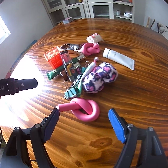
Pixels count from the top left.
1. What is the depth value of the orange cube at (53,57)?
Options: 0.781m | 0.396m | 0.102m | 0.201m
0.201m
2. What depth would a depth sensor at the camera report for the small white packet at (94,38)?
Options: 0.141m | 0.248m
0.248m
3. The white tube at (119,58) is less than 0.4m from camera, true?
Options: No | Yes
Yes
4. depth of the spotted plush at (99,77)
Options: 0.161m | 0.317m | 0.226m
0.161m
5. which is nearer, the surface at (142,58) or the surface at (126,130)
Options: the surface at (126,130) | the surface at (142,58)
the surface at (126,130)
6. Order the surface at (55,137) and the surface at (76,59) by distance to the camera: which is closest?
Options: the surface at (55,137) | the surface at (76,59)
the surface at (55,137)
